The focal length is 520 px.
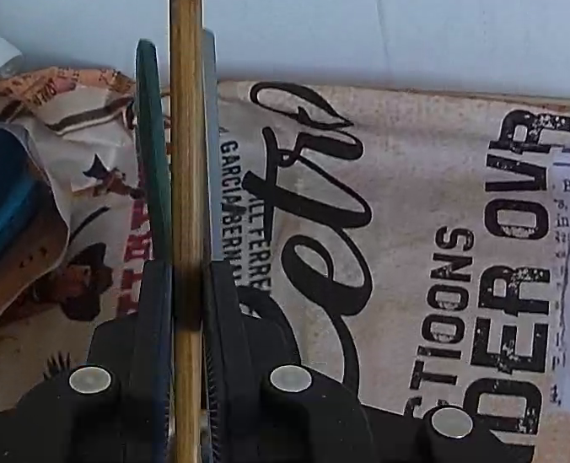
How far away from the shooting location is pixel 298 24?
0.280 meters

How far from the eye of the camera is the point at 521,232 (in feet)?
0.929

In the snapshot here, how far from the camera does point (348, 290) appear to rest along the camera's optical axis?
285 mm

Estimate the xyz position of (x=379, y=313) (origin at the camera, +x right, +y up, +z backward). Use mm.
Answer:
(51, -44, -274)

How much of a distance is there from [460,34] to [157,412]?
25.5cm

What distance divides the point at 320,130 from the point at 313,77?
3.3 cm

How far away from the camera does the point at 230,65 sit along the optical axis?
12.39 inches

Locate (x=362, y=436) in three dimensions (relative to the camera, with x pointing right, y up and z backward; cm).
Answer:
(1.2, -3.0, -7.2)

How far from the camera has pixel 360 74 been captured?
29.9 cm

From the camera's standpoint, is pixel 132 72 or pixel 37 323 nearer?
pixel 37 323

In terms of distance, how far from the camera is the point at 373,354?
0.856ft

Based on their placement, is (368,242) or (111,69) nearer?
(368,242)

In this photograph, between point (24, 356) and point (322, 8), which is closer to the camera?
point (322, 8)

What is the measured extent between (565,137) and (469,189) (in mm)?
71

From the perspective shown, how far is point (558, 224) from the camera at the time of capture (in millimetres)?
280

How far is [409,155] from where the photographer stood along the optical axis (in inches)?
12.55

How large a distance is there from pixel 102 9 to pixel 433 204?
0.242m

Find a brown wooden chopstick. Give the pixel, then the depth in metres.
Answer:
(184,140), 0.116 metres
